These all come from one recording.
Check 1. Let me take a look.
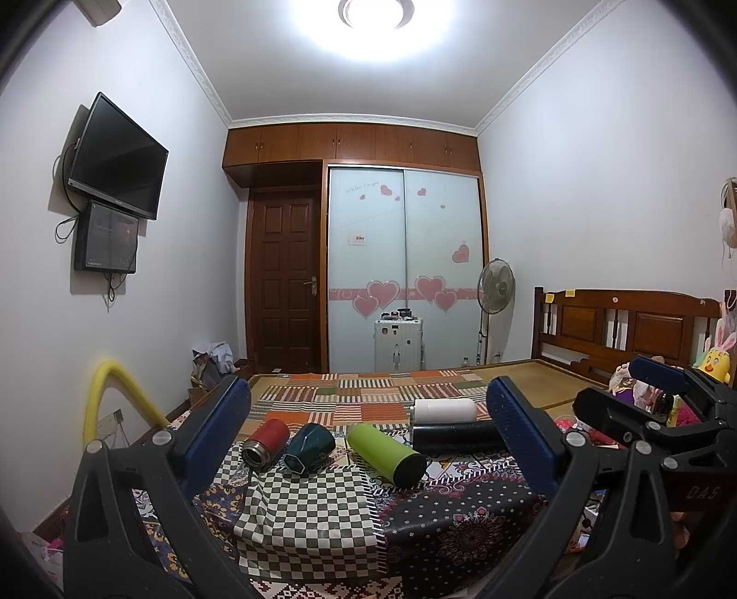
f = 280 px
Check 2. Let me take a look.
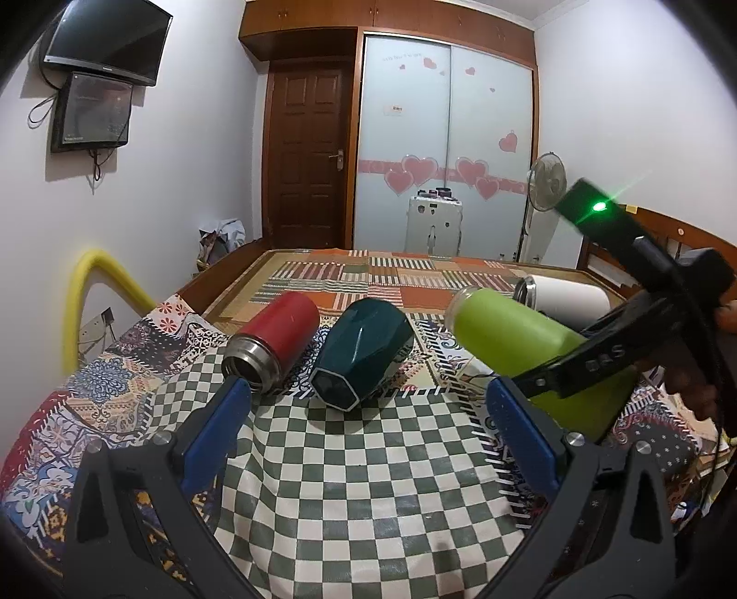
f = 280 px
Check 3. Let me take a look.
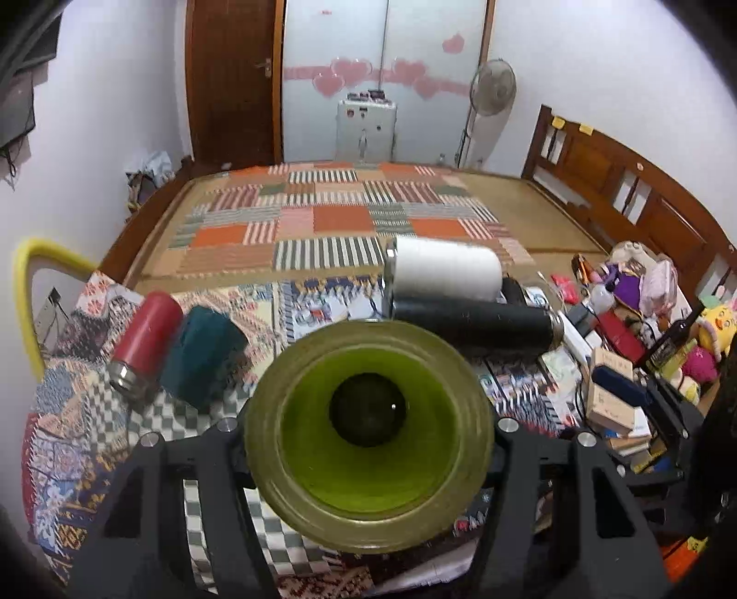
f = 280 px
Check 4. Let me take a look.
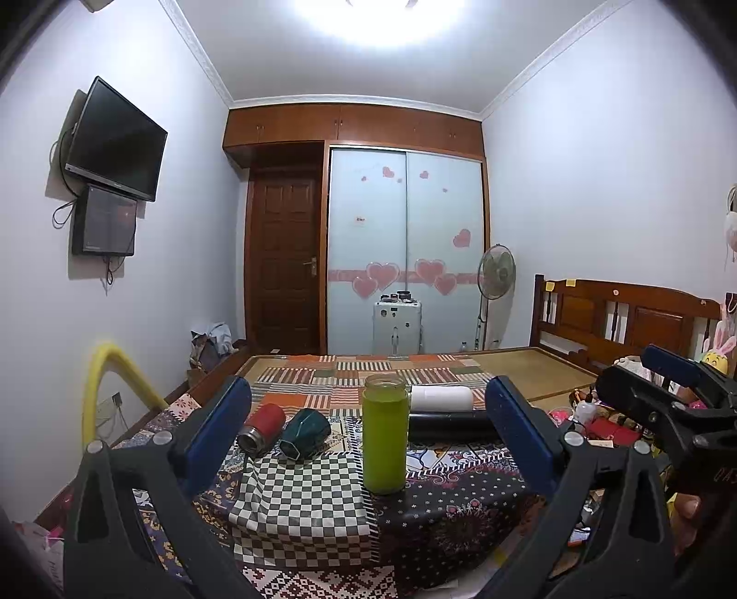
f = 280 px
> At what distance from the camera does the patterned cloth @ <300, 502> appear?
31.3cm.
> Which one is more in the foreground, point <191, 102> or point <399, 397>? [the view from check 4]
Point <399, 397>.
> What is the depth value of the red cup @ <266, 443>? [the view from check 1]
42.9cm.
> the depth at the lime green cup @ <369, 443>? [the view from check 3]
5.9cm.
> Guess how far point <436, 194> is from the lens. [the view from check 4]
243.4cm.
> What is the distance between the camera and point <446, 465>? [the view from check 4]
40.2cm.
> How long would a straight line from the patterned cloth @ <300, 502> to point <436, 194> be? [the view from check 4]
255.6cm.
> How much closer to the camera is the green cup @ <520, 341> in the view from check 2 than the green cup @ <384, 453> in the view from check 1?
21.1cm.
